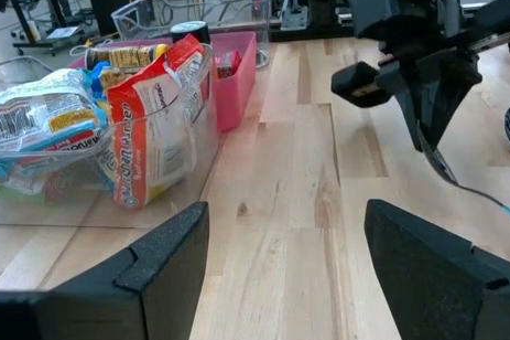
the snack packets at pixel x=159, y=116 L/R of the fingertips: Left
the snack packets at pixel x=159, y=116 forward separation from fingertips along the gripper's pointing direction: 15.9 cm
